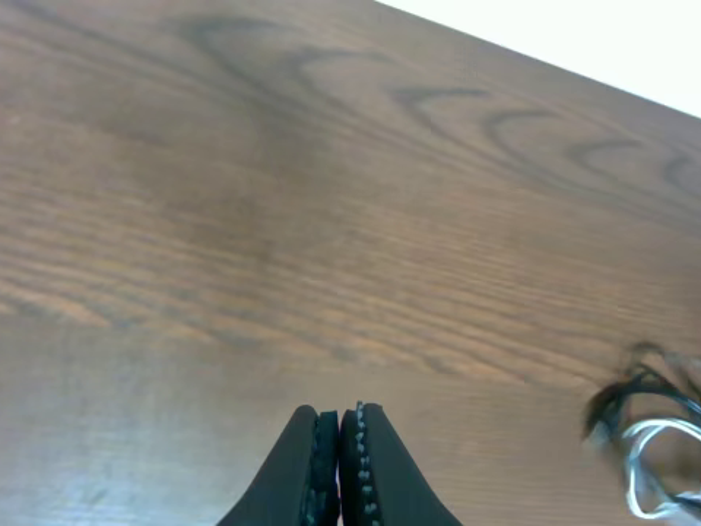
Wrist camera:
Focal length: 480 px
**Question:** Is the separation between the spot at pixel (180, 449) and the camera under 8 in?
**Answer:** no

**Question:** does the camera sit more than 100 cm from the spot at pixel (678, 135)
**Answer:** no

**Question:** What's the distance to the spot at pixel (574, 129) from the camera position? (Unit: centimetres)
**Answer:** 51.3

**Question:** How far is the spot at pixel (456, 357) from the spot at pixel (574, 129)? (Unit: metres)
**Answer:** 0.291

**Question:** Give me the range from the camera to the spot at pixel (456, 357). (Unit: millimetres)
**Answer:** 405

